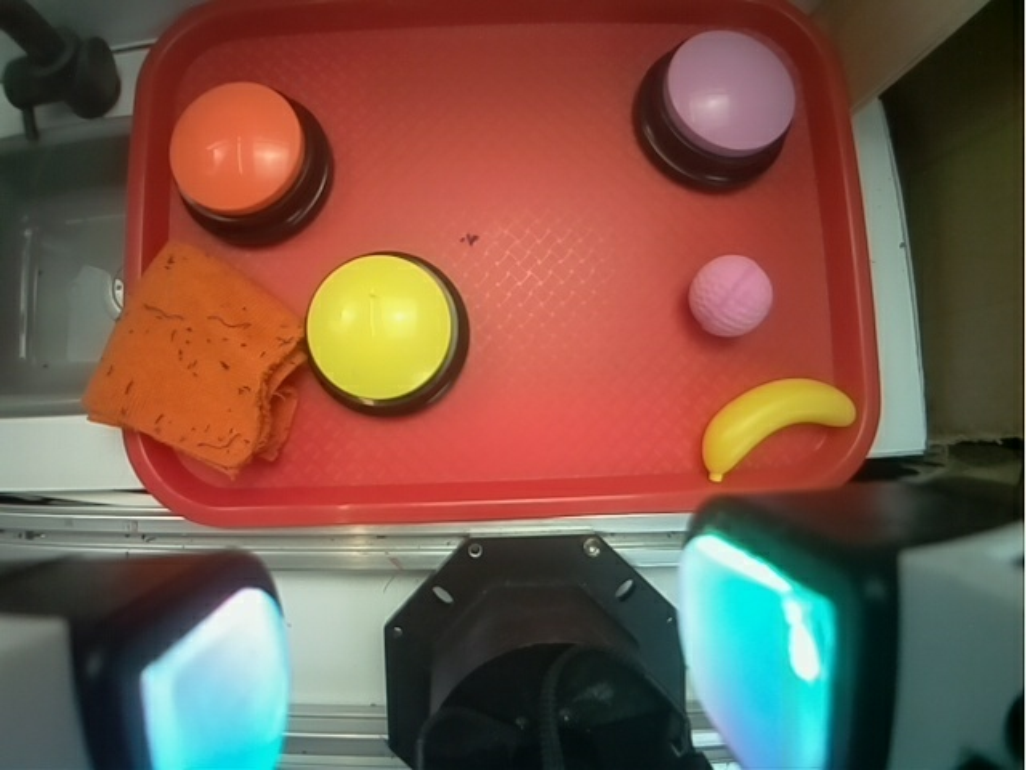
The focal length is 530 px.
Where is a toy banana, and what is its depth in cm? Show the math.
Position in the image: (778, 421)
Edges: (700, 450), (839, 391)
Size in pixels = sqrt((839 - 700)^2 + (450 - 391)^2) = 151 px
Actual size: about 8.4 cm
Distance = focal length * actual size / size in pixels = 530 * 8.4 / 151 = 29.5 cm
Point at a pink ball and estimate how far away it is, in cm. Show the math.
Position in the image: (728, 297)
Edges: (696, 319), (766, 272)
Size in pixels = sqrt((766 - 696)^2 + (319 - 272)^2) = 84 px
Actual size: about 4.1 cm
Distance = focal length * actual size / size in pixels = 530 * 4.1 / 84 = 25.9 cm
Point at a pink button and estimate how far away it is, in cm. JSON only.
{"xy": [725, 95], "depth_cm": 27.0}
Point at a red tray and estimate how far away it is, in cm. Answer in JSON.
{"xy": [547, 466], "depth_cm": 29.7}
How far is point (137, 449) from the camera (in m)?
0.280
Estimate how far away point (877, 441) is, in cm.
30.1
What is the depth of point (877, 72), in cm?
27.1
